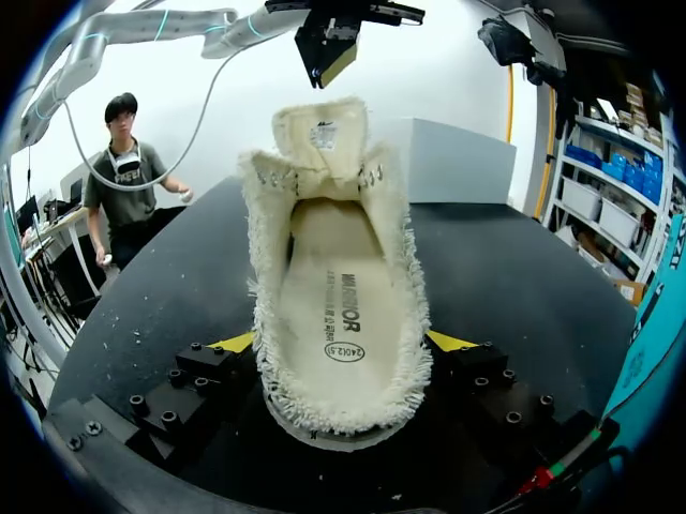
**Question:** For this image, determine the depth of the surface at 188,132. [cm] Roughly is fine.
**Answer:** 112

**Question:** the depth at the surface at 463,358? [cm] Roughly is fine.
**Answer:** 7

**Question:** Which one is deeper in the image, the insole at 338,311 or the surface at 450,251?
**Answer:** surface at 450,251

